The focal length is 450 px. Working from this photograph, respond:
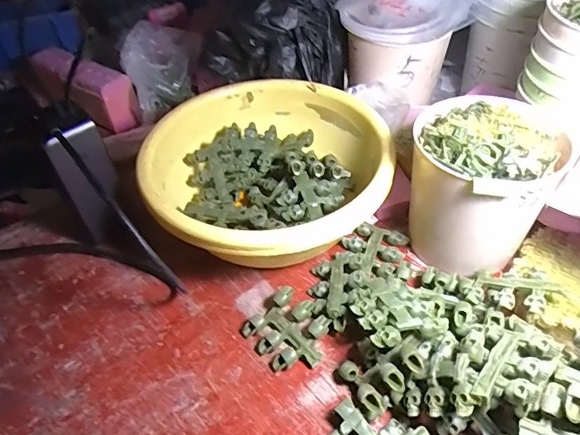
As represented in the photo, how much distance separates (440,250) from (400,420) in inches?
6.02

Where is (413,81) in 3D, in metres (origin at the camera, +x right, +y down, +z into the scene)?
(0.136, -0.151, 0.498)

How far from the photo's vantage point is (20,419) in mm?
329

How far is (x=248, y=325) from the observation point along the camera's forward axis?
14.53 inches

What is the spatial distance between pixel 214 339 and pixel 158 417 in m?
0.07

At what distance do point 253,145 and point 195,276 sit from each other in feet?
0.47

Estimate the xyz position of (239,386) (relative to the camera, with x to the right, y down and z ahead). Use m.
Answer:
(-0.039, 0.129, 0.343)

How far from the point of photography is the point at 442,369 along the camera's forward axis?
0.29 meters

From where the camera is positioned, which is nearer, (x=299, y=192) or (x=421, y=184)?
(x=421, y=184)

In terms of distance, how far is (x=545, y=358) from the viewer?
28.1 cm

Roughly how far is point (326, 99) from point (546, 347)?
306 millimetres

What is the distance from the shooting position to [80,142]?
0.37m

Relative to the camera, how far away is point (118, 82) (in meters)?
0.59

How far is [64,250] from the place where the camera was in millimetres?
436

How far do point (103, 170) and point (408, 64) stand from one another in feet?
1.09

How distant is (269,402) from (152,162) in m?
0.23

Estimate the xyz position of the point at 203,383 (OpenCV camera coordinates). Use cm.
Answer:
(-6.7, 12.8, 34.6)

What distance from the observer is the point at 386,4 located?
46.8 centimetres

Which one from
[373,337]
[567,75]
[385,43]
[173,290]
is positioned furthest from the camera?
[385,43]

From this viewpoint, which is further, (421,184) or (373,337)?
(421,184)

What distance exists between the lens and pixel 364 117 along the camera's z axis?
434 millimetres

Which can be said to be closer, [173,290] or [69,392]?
[69,392]

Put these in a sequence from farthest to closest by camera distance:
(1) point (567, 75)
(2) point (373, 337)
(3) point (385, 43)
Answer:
(3) point (385, 43), (1) point (567, 75), (2) point (373, 337)
